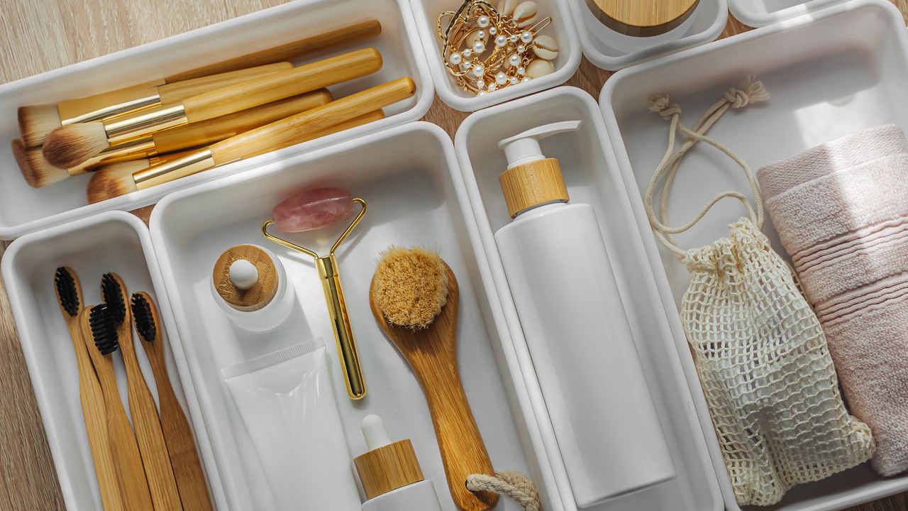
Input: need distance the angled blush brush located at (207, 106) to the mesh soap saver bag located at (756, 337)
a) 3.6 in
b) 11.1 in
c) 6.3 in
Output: b
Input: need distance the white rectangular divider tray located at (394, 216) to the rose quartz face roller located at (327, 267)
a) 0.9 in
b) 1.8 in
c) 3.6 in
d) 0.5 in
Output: b
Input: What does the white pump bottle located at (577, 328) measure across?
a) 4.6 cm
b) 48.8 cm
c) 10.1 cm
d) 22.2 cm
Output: a
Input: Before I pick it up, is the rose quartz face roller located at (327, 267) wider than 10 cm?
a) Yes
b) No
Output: b
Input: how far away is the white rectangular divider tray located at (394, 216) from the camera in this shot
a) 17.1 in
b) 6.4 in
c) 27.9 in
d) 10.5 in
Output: a
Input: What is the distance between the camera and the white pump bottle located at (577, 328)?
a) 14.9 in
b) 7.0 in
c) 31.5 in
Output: a
